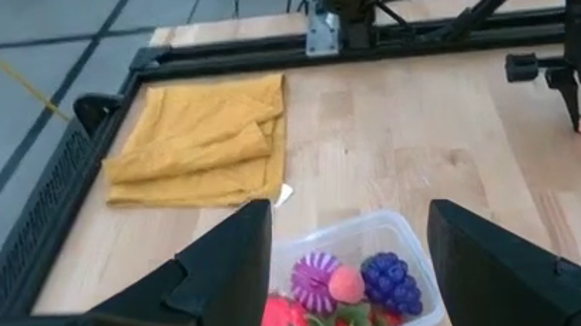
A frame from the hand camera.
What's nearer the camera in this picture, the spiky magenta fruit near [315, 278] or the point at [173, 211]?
The spiky magenta fruit near [315, 278]
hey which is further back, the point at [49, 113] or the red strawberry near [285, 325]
The point at [49, 113]
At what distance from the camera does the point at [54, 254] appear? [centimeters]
~54.3 centimeters
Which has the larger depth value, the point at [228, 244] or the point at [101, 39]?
The point at [101, 39]
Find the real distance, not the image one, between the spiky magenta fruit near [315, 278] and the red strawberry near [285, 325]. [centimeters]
~4.9 centimeters
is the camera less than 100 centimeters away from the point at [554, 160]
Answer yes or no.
Yes
